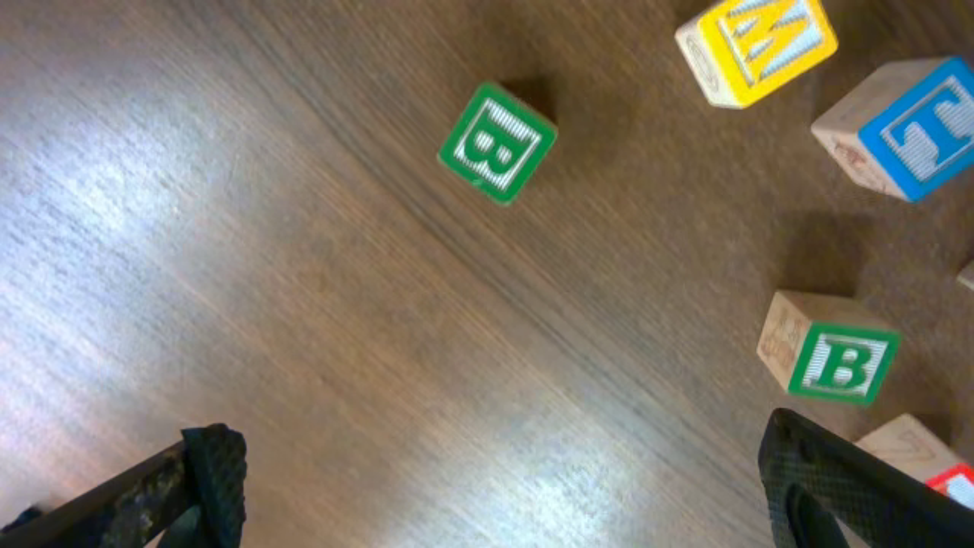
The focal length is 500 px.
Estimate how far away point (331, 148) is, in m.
0.20
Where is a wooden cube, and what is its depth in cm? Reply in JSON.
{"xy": [894, 131], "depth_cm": 14.6}
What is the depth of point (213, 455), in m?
0.08
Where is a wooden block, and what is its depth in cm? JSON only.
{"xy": [827, 347], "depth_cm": 17.3}
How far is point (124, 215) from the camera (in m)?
0.23
